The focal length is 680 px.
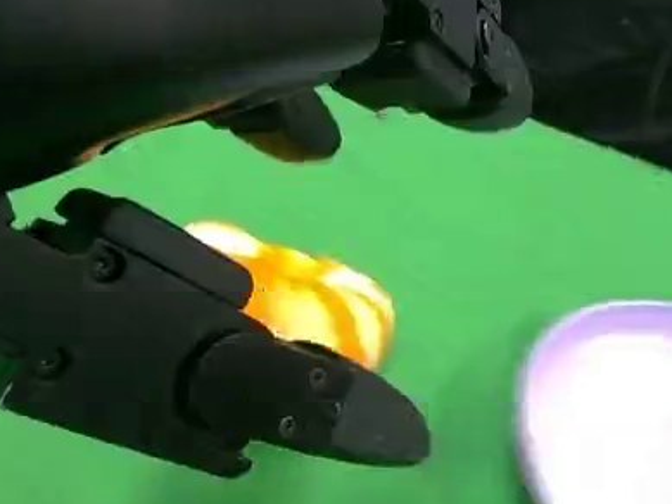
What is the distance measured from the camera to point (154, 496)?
245 millimetres

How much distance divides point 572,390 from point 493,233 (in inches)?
4.75

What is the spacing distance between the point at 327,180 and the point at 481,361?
0.151 m

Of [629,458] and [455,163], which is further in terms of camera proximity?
[455,163]

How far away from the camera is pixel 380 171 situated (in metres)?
0.429

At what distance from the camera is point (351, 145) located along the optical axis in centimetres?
44.7

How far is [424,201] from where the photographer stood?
1.351 ft

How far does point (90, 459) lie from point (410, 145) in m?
0.290

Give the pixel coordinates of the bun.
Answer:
[297, 297]

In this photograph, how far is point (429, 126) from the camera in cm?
48.5

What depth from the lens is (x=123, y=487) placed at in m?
0.246

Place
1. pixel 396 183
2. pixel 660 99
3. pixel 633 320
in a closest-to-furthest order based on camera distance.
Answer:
1. pixel 633 320
2. pixel 396 183
3. pixel 660 99

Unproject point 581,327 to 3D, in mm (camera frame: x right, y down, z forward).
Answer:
(117, 36, 317)

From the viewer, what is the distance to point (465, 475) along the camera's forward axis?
0.272 meters

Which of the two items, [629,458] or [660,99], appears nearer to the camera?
[629,458]

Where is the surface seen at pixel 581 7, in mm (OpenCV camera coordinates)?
(310, -311, 830)

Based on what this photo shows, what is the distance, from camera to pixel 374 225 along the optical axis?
1.264 ft

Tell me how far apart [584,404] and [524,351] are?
0.040 meters
